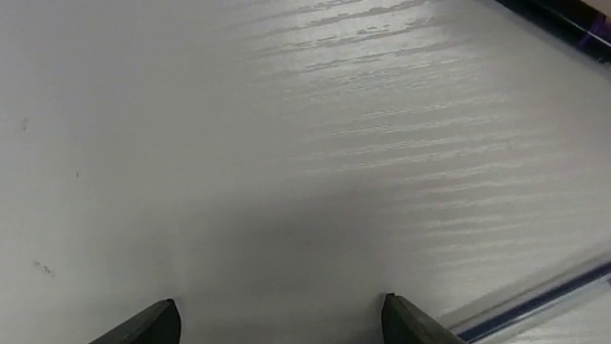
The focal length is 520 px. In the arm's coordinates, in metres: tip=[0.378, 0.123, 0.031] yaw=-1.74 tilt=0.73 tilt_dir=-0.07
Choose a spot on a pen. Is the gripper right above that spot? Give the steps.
Pen: at (568, 18)
Spot straight below the gripper: (282, 305)
Error right in the picture ~ 0.074 m
Error up in the picture ~ 0.076 m
Picture right, in the arm's axes = (cos(yaw), sin(yaw)) = (cos(-1.74), sin(-1.74)) = (-0.168, -0.986)
Picture up, in the arm's axes = (-sin(yaw), cos(yaw)) = (0.986, -0.168)
Move = error right * picture right + error up * picture up = 0.074 * (-0.168, -0.986) + 0.076 * (0.986, -0.168) = (0.063, -0.086) m
Goal = tip + move = (0.378, 0.123) + (0.063, -0.086) = (0.441, 0.037) m
Length of the move = sqrt(0.063**2 + (-0.086)**2) = 0.107 m
Lined up (within 0.02 m)? 0.107 >= 0.02, so no
